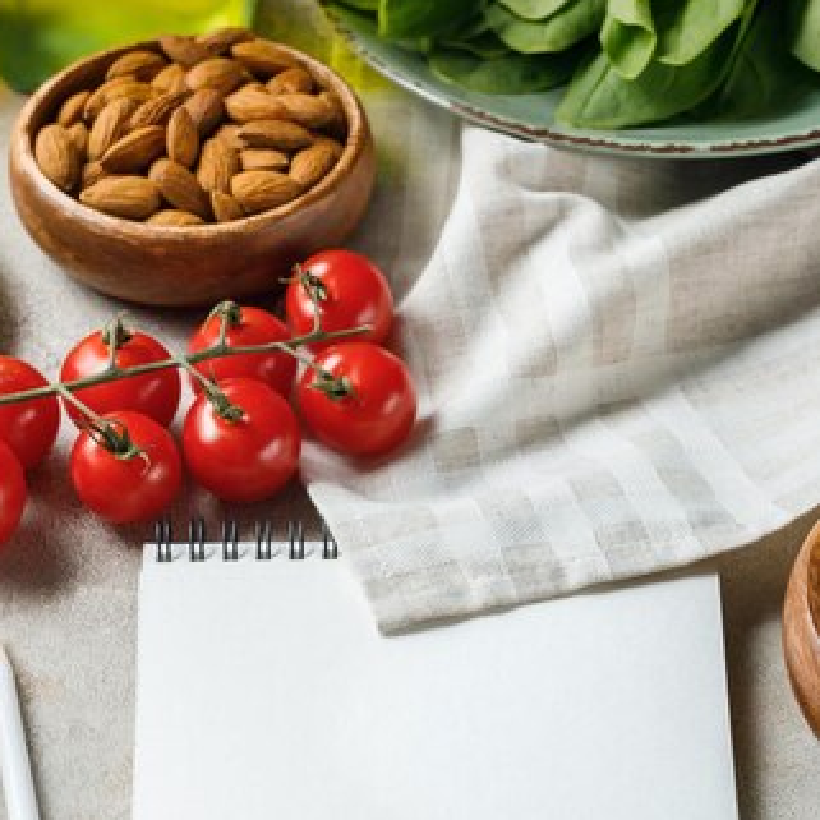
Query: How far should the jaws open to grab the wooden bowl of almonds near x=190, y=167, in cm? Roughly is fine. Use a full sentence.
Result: The wooden bowl of almonds near x=190, y=167 is approximately 10cm in width.
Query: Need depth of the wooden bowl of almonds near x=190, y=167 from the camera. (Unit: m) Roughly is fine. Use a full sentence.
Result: Looking through the camera, the wooden bowl of almonds near x=190, y=167 is about 0.90m away.
